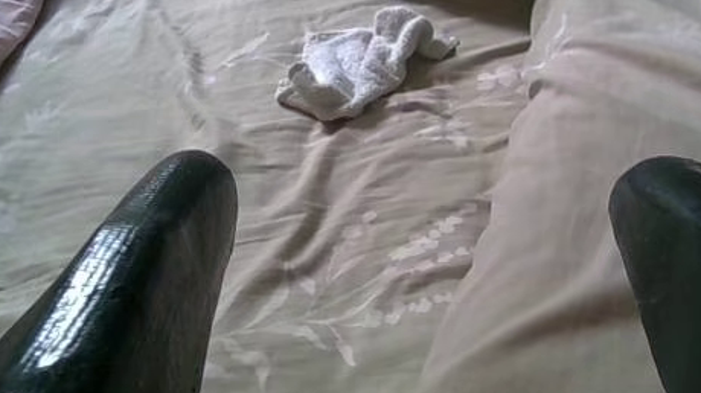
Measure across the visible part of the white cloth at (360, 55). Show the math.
Real size: about 17.0 cm
Edges: (287, 105), (421, 15)
Apparent size = sqrt((421 - 287)^2 + (105 - 15)^2) = 161 px
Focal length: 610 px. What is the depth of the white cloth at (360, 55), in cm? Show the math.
Distance from the camera = focal length * real size / apparent size = 610 * 17.0 / 161 = 64.4 cm
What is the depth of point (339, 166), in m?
0.544
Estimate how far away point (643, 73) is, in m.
0.394
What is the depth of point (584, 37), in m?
0.453
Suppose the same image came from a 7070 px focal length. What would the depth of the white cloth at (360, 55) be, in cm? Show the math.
Distance from the camera = focal length * real size / apparent size = 7070 * 17.0 / 161 = 746.5 cm
